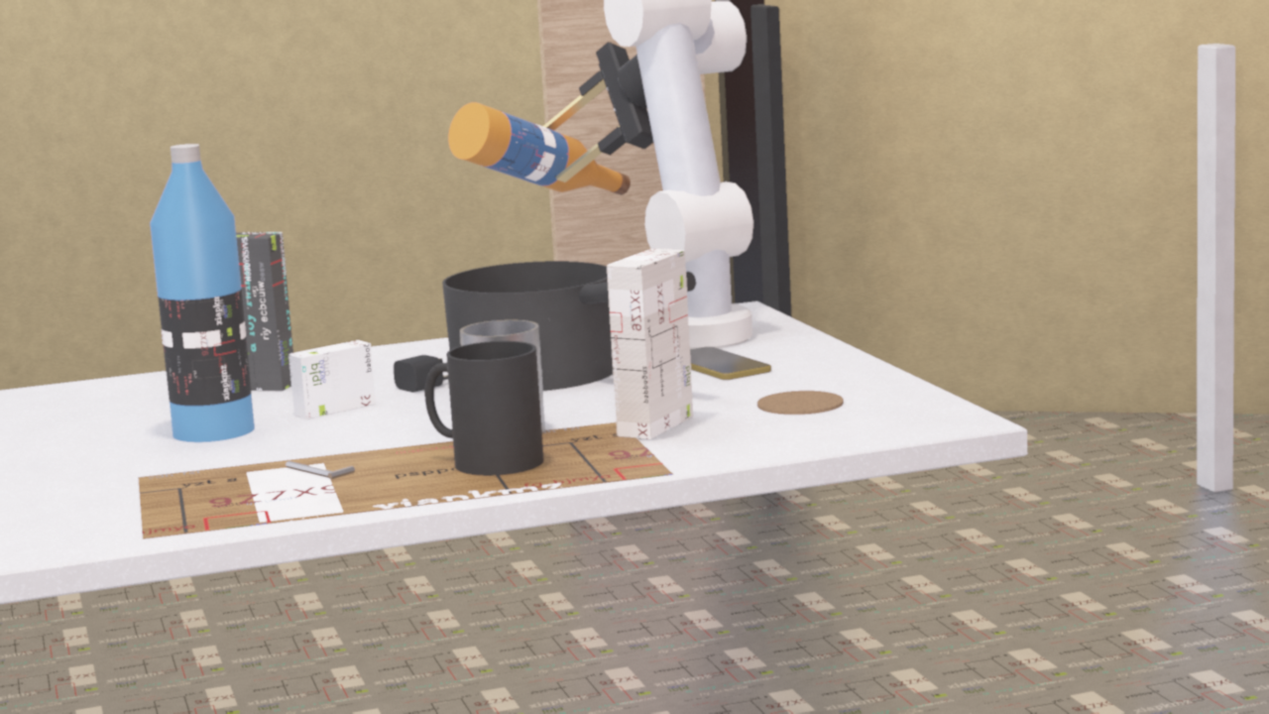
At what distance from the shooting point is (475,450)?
207.1 cm

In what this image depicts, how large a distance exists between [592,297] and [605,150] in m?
0.470

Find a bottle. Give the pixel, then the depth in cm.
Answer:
(200, 306), 223.8 cm

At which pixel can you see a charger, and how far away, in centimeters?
(415, 372), 242.8 centimeters

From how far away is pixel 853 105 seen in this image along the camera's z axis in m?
5.447

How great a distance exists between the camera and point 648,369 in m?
2.160

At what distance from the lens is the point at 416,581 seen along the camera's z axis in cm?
442.6

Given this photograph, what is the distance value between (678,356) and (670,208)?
38.6 cm

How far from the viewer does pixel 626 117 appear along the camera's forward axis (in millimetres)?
2781

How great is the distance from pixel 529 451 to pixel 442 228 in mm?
3786

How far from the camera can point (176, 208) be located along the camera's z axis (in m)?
2.225

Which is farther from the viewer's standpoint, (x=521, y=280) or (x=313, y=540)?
(x=521, y=280)

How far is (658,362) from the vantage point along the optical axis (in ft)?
7.145

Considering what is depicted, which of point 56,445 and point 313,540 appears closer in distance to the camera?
point 313,540

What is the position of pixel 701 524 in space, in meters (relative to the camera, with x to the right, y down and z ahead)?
(0.148, 0.369, 4.708)

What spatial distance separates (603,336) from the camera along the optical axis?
8.020 feet

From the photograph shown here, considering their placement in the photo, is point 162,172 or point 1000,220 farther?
point 162,172

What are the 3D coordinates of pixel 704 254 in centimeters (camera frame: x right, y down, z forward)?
(8.4, -12.4, 257.4)

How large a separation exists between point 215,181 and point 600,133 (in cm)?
172.3
